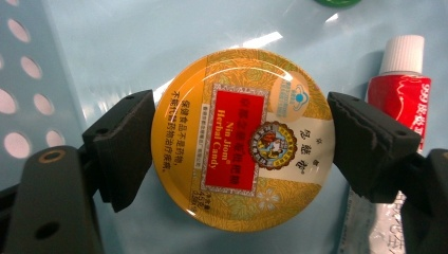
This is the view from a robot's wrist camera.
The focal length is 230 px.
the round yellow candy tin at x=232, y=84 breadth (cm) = 6.3
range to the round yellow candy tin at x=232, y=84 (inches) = 3.1
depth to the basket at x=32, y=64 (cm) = 9.4
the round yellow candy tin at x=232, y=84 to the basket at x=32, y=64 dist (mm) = 84
